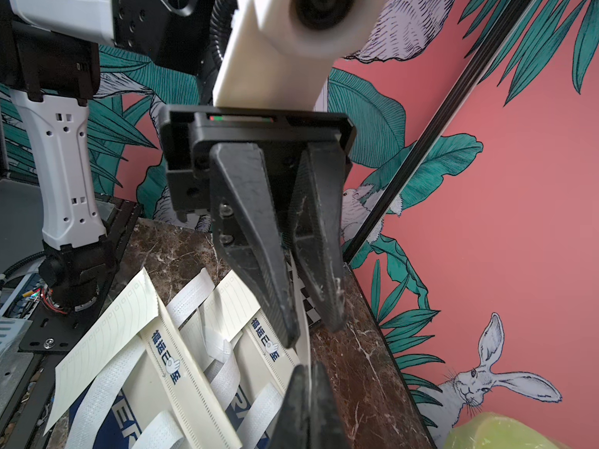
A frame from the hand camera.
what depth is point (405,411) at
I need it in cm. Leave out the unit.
62.1
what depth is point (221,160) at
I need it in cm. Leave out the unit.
10.9
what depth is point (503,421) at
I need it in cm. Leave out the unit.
31.2
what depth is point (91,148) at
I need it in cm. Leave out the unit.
62.5
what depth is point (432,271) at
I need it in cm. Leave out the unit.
71.8
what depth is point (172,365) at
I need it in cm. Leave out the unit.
23.3
